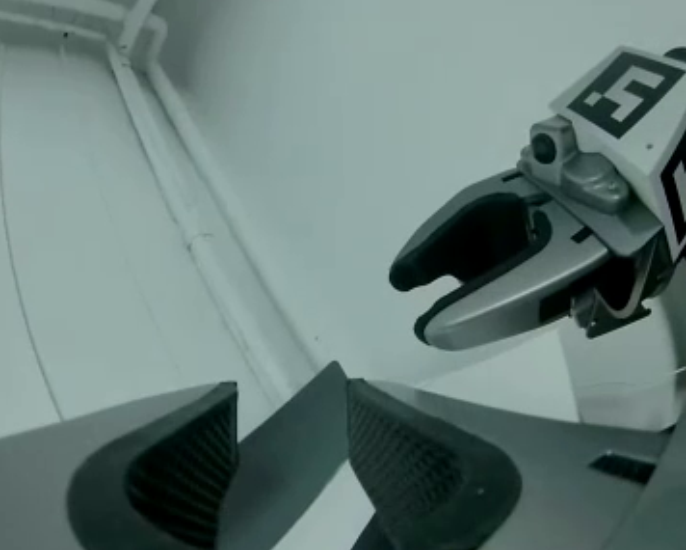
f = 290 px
Q: Could you estimate how far the spot at pixel (376, 143) is from the camera? Tell me briefly.
A: About 87.7 cm from the camera.
Q: What is the Euclidean distance between the spot at pixel (492, 305) and the flat dark wedge @ (311, 419)? Tell me briefly.
A: Around 72.5 cm, point to point.
Q: From this vantage point, how far off is the flat dark wedge @ (311, 419)? Tell me briefly.
A: 74.5 cm.
